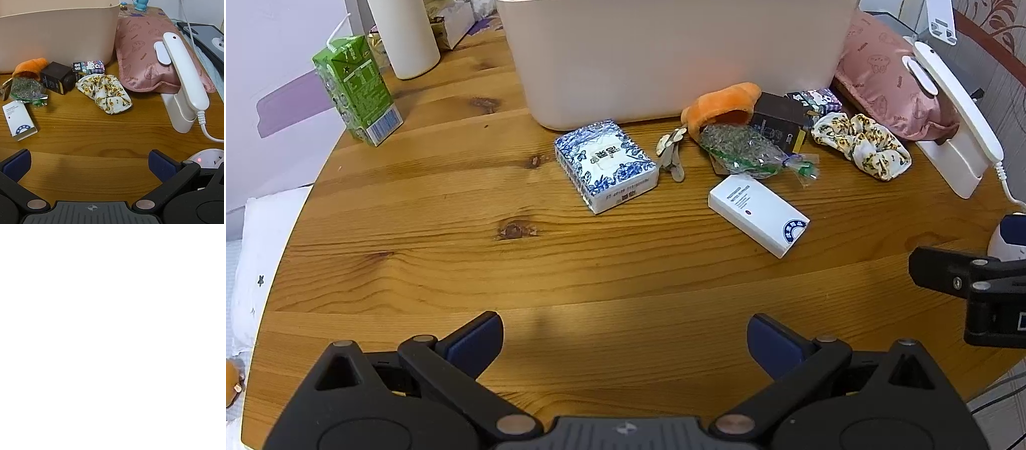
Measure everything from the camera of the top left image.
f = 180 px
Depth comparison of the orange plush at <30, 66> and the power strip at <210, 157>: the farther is the orange plush.
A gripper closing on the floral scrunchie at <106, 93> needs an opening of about 4.9 cm.
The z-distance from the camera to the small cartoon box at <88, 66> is 29.3 cm.
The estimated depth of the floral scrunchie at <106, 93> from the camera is 26.0 cm.
